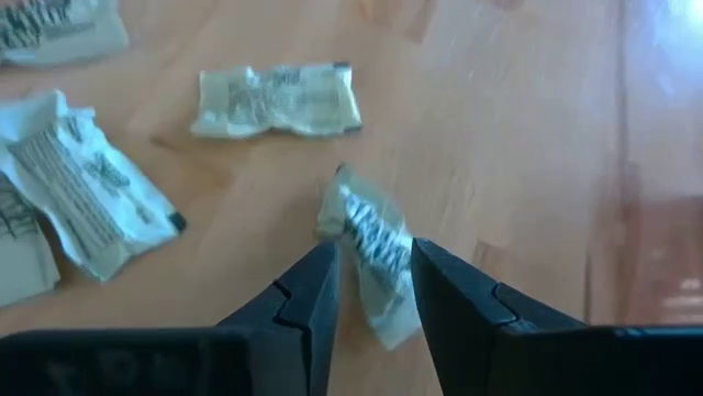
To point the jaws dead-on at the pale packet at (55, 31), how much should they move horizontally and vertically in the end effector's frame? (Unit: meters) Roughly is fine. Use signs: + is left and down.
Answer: +0.12, -0.07
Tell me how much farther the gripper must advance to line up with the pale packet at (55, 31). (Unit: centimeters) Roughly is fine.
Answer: 4
